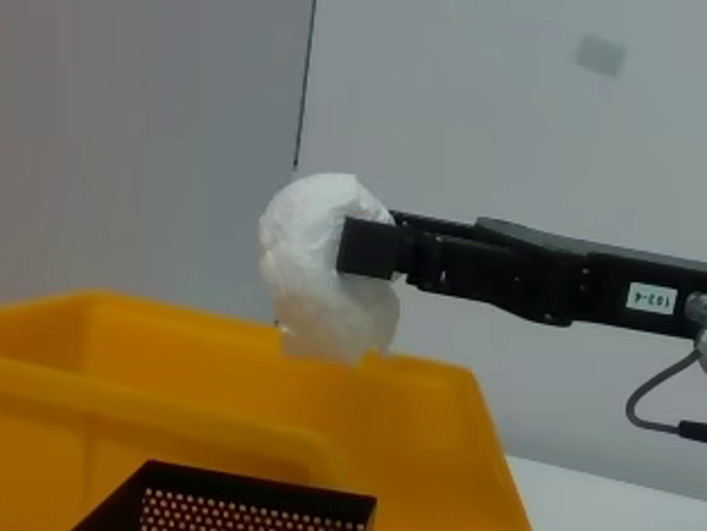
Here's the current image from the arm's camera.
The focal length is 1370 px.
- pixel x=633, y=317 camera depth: 51.9 cm
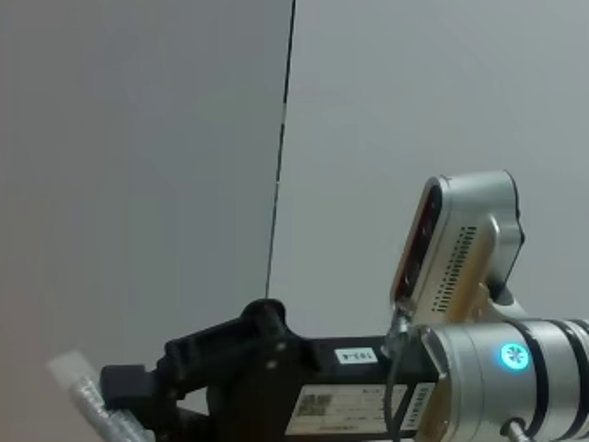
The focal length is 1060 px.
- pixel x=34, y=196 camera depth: 66.6 cm
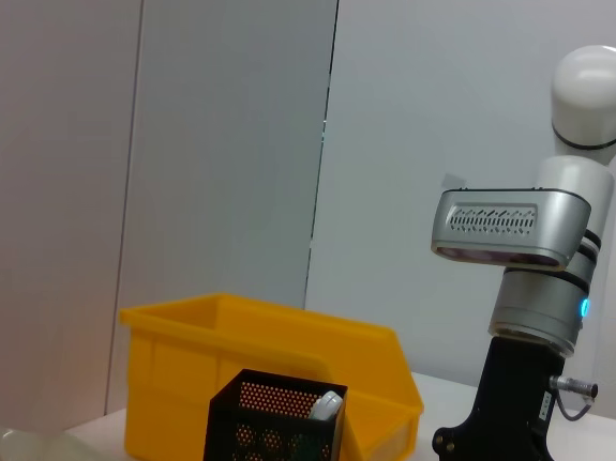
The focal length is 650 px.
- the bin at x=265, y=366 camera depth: 46.2 cm
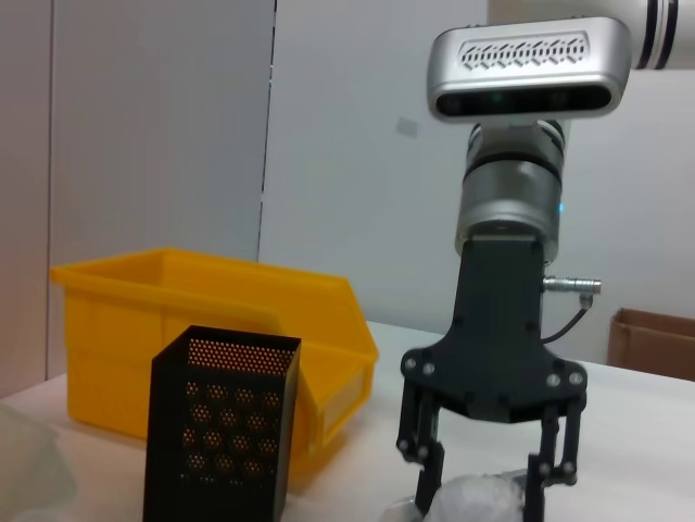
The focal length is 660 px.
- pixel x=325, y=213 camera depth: 93.4 cm
